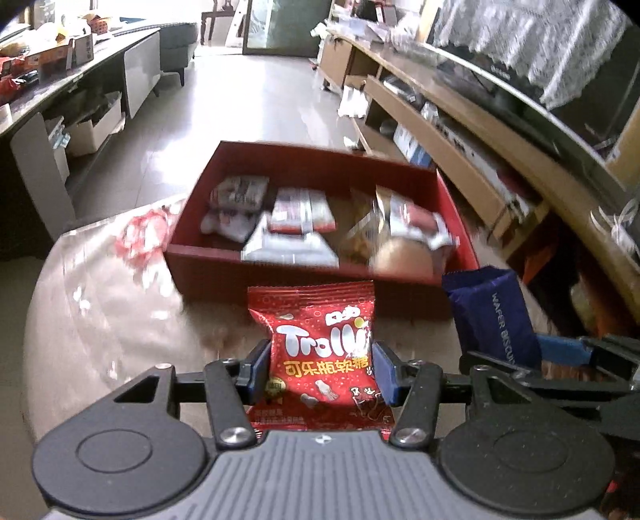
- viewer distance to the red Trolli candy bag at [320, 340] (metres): 0.142
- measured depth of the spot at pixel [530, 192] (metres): 0.427
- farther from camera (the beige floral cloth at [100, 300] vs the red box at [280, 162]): red box
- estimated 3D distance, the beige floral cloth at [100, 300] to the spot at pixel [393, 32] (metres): 1.216
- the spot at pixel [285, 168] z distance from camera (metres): 0.343
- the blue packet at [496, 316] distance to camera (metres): 0.159
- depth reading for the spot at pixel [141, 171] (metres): 0.783
